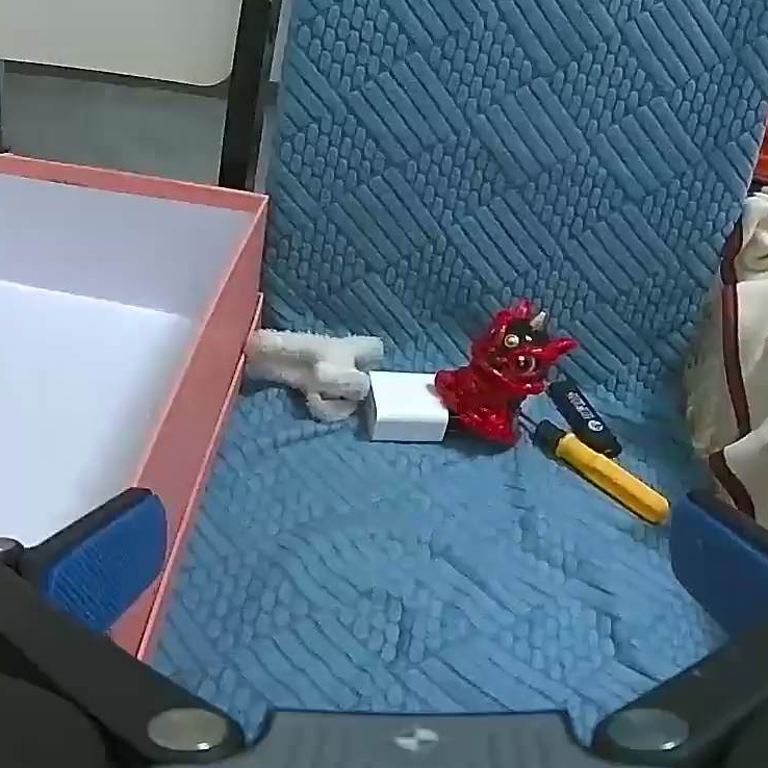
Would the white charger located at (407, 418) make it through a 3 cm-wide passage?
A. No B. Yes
A.
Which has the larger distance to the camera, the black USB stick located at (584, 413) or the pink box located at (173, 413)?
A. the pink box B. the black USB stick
B.
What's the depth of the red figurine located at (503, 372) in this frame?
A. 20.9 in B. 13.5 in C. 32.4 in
A.
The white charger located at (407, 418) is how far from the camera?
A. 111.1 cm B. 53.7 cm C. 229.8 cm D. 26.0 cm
B.
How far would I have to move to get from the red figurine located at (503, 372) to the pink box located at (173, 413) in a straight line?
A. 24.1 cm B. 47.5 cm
A.
